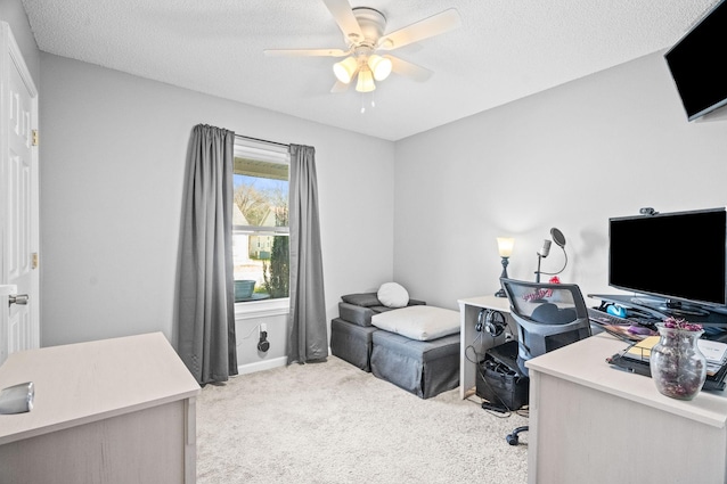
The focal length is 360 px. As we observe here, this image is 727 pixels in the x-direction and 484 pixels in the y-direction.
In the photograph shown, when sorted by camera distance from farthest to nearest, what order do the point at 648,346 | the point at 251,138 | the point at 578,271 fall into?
the point at 251,138 > the point at 578,271 > the point at 648,346

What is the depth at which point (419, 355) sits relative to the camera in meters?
2.84

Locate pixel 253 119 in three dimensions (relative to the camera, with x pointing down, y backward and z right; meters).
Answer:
(-1.16, -3.36, -1.04)

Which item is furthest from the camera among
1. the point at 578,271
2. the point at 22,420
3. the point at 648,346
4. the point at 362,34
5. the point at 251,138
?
the point at 251,138

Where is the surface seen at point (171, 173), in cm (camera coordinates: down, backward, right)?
(-57, -295, -160)

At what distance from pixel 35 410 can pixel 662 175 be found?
10.9ft

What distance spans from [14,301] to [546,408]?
222 cm

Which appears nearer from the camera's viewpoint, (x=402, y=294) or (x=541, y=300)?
(x=541, y=300)

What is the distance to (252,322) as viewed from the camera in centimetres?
340

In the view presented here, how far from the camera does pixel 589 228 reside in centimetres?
269

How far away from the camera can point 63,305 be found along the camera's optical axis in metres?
2.50

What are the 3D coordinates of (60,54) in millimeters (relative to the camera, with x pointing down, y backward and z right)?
(-1303, -2467, -2099)

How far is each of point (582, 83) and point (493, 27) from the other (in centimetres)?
110

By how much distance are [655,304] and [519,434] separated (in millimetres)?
1136

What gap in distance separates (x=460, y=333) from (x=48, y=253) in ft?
10.2

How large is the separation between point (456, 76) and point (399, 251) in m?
2.17

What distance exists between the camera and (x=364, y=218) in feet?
13.7

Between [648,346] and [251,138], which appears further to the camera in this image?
[251,138]

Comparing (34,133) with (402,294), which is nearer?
(34,133)

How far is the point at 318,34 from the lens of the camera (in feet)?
7.20

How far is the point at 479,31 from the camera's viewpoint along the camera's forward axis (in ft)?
6.97

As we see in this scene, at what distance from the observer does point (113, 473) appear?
102cm

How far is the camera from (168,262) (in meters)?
2.93
